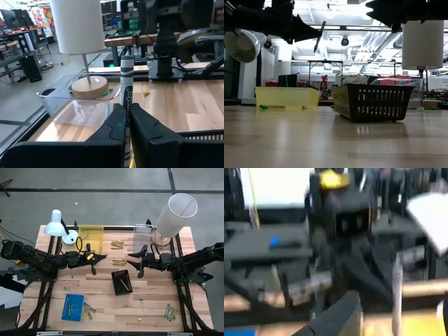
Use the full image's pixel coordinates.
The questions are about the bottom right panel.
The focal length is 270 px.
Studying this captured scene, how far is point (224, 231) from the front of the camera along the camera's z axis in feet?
9.699

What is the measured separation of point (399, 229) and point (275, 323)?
589 millimetres

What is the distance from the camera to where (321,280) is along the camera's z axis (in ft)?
0.987

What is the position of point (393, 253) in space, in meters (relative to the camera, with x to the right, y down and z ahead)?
(0.068, 0.002, 0.312)

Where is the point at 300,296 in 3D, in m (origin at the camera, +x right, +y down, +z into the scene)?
(-0.037, 0.050, 0.308)

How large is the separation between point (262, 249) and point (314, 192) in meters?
0.759

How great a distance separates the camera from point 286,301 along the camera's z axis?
0.305 metres

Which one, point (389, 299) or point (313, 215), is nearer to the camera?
point (389, 299)

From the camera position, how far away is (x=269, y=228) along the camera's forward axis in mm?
1465

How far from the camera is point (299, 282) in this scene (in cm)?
30.0

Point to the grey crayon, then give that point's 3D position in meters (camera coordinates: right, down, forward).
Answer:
[395,301], at (0.057, 0.047, 0.248)

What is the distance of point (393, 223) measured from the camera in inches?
42.40

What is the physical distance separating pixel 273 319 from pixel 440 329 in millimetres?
375

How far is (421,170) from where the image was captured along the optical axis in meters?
3.365

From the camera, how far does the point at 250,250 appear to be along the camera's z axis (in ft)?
3.507

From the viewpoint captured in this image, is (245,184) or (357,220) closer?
(357,220)

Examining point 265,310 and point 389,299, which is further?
point 265,310

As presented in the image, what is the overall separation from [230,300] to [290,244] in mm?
356
